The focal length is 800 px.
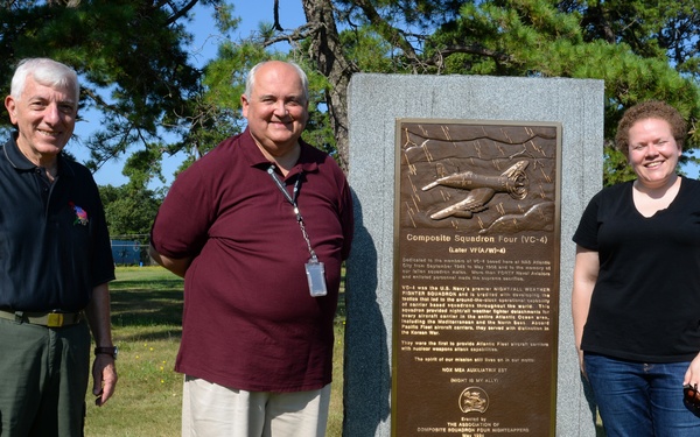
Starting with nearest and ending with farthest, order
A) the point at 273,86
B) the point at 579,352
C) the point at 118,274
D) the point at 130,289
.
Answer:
the point at 273,86, the point at 579,352, the point at 130,289, the point at 118,274

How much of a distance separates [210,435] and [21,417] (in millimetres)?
707

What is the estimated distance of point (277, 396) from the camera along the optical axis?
317 cm

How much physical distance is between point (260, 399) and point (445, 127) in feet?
5.71

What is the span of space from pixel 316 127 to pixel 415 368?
981 inches

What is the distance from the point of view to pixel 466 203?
160 inches

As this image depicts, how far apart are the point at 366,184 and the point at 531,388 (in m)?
1.36

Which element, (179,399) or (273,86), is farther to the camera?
(179,399)

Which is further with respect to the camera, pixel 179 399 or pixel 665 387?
pixel 179 399

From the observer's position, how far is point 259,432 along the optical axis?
3.19m

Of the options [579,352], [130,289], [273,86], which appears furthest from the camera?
[130,289]

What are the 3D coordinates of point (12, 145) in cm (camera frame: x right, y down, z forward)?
(-124, -27, 294)

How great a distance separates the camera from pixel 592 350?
3334 mm

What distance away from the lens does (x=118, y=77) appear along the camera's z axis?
954cm

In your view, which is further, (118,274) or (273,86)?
(118,274)

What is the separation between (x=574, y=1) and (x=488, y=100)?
12.6 metres

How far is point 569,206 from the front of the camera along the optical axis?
4.19 meters

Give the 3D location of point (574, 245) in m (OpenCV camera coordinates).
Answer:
(1.18, 0.14, 4.19)

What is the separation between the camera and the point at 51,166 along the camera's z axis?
298cm

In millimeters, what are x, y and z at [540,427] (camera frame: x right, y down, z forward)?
(988, 1082, 4137)

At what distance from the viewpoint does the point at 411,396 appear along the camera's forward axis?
410 centimetres

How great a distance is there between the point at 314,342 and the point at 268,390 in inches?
10.1

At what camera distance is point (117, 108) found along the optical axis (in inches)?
396
